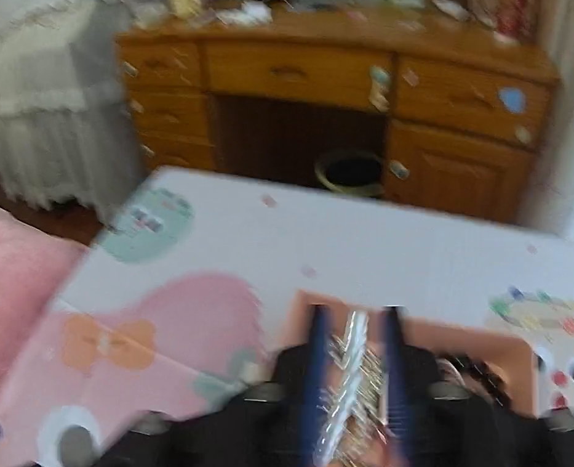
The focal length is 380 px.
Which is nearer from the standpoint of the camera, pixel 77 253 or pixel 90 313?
pixel 90 313

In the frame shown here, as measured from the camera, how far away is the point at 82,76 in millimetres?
1020

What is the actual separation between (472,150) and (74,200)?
1.589m

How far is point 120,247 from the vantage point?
0.421 metres

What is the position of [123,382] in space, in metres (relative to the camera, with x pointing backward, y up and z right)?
(-0.297, -0.131, -0.151)

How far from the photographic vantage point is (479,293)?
333 millimetres

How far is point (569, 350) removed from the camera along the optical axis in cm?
26.9

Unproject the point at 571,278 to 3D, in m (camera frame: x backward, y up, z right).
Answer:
(-0.328, -0.052, 0.311)

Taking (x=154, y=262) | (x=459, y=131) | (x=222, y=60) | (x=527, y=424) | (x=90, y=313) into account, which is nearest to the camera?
(x=527, y=424)

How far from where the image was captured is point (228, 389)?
0.290 metres

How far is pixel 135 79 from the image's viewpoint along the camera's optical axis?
40.14 inches

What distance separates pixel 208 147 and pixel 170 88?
0.213 metres

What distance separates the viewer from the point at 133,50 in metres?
0.955

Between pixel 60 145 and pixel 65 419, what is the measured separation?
1.267 m

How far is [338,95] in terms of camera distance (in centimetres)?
81.6

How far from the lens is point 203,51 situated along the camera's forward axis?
0.880 m

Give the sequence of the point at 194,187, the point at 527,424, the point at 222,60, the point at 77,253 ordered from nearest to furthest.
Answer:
the point at 527,424, the point at 194,187, the point at 77,253, the point at 222,60

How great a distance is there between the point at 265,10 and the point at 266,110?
0.370 m

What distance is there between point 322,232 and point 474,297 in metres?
0.175

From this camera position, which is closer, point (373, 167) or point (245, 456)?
point (245, 456)

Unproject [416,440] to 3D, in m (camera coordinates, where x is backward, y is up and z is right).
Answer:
(-0.062, -0.040, 0.023)

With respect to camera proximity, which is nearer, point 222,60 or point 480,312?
point 480,312

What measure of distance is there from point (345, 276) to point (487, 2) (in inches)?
38.04
